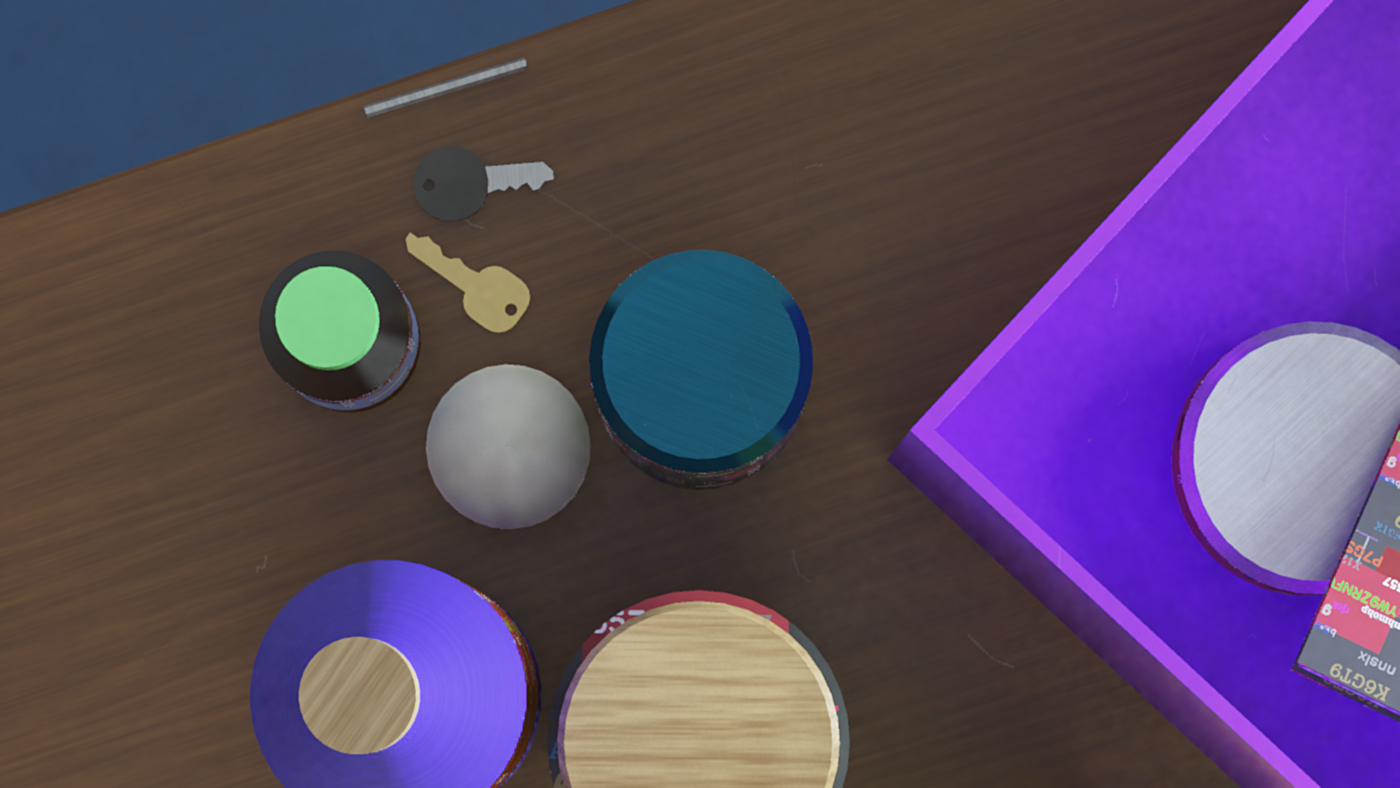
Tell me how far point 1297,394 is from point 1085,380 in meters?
0.072

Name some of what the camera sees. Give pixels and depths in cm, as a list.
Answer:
- key (476,286): 156.3 cm
- can (1286,450): 152.5 cm

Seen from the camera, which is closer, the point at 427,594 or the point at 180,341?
the point at 427,594

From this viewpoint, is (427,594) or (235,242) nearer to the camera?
(427,594)

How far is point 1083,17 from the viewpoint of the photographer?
1571 mm

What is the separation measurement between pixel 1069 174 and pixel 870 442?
0.107m

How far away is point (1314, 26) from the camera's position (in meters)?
1.568

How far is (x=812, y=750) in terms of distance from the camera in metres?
1.404

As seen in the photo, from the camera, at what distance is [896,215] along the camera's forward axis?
1.567 metres

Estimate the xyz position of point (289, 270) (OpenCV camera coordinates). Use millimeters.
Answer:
(-125, -38, 1492)

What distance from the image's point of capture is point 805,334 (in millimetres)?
1445

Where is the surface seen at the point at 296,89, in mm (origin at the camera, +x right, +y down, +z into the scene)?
(-197, -149, 2396)

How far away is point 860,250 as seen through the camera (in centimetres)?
156.7

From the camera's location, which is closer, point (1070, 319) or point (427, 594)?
point (427, 594)

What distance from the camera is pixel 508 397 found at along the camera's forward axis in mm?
1516

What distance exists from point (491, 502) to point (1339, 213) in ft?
0.942

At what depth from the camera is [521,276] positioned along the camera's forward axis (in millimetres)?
1566

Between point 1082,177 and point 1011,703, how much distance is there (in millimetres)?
169
